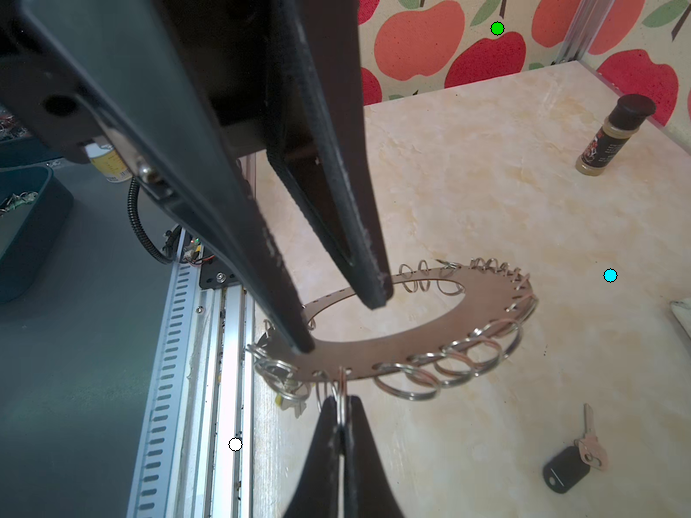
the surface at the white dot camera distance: 33.3 cm.
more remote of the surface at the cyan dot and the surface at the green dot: The surface at the green dot.
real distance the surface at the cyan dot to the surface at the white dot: 50.2 cm.
